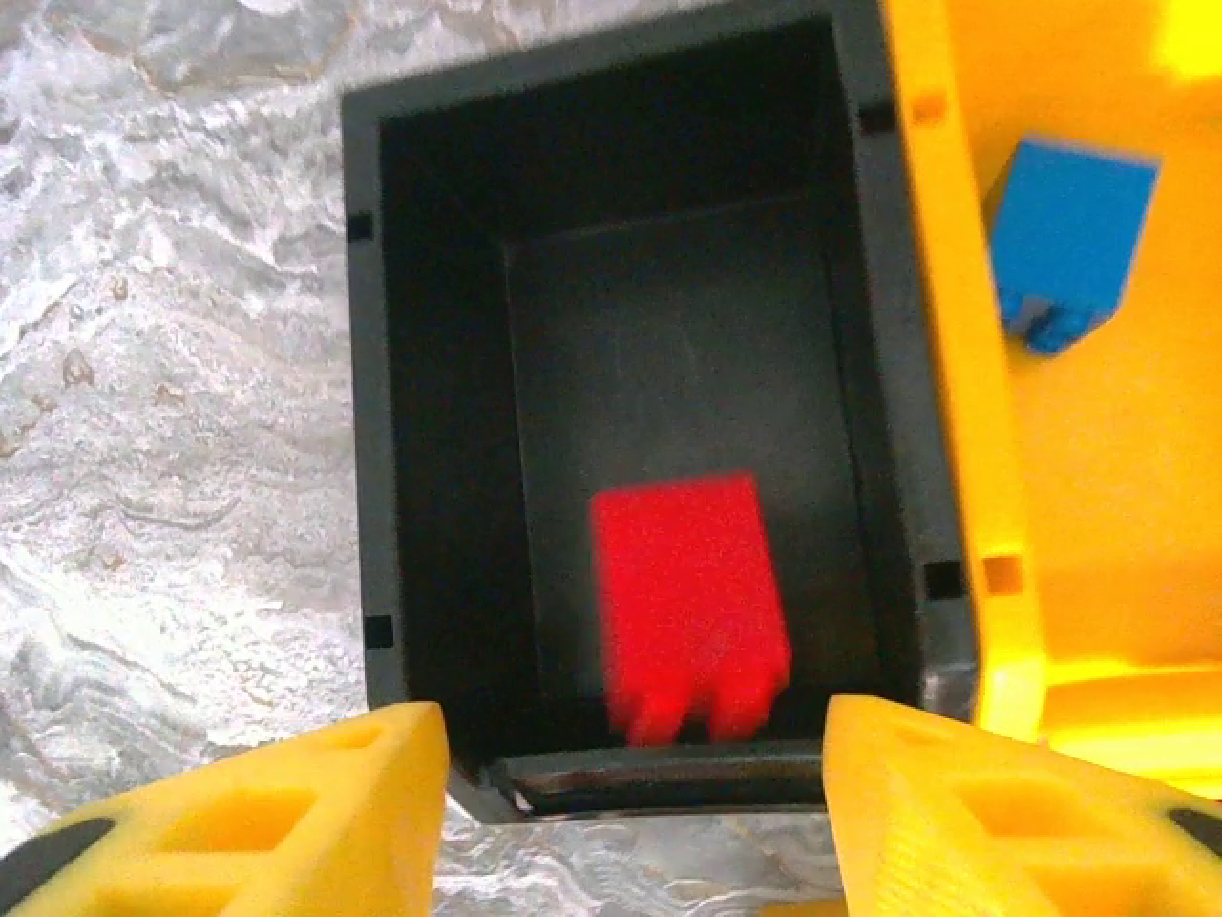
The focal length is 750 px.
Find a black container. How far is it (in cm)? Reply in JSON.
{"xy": [634, 266], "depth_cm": 23.3}
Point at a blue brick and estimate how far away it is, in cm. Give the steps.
Position in the image: (1072, 214)
Edge pixels: (1031, 348), (1090, 150)
Span in the image = √((1090 − 1031)² + (348 − 150)²) = 207 px
Physical span ≈ 4.8 cm
Depth = focal length × physical span / span in the image = 750 × 4.8 / 207 = 17.4 cm
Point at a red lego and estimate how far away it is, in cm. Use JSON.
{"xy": [694, 625], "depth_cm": 17.8}
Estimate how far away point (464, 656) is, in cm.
18.1
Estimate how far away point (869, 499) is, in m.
0.183
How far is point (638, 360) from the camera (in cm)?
22.9
